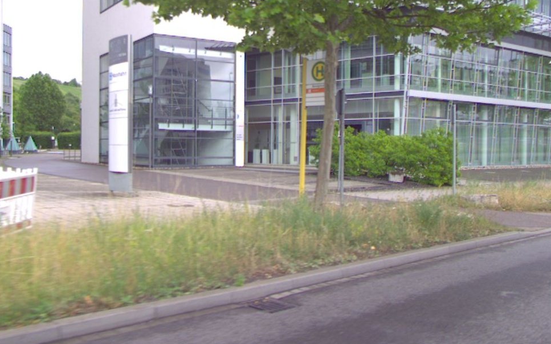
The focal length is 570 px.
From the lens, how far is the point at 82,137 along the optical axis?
140ft

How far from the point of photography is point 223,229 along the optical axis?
27.1 feet

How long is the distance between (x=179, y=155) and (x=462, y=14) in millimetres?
23657

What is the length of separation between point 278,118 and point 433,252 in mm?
29686

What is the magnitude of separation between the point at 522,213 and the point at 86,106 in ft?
111

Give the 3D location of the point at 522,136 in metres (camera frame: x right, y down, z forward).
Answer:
(17.29, -2.45, 43.38)

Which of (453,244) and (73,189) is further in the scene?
(73,189)

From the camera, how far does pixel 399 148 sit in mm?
26843

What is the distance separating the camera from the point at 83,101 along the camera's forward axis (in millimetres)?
42620

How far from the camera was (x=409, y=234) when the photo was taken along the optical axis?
9.71m

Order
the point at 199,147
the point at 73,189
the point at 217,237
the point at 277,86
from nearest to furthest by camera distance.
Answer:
the point at 217,237
the point at 73,189
the point at 199,147
the point at 277,86

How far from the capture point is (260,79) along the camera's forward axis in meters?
42.2

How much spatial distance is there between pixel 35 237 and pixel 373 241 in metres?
4.92

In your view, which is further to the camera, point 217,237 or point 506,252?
point 506,252

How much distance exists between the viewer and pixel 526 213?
52.5 ft

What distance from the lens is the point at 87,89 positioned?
137 feet

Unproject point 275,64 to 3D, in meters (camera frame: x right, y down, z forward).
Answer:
(-0.05, -6.93, 38.12)

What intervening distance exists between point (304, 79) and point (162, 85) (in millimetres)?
24821

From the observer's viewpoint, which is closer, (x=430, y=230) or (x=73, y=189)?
(x=430, y=230)

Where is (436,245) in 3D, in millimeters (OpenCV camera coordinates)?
(2480, 1107, 9424)

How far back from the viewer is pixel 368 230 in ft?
30.5

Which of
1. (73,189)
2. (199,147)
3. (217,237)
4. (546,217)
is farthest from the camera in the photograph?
(199,147)

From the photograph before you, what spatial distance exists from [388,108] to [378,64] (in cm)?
295
